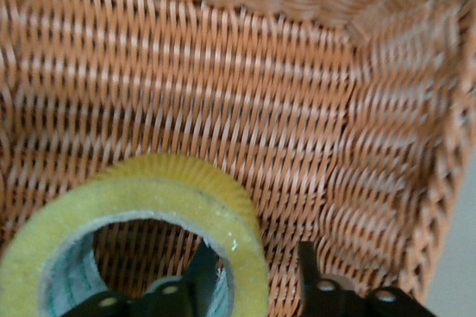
the basket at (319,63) left/right of gripper = right
the tape left/right of gripper = left
vertical error from the tool axis to the basket, wrist view (millimetres) = up by 97
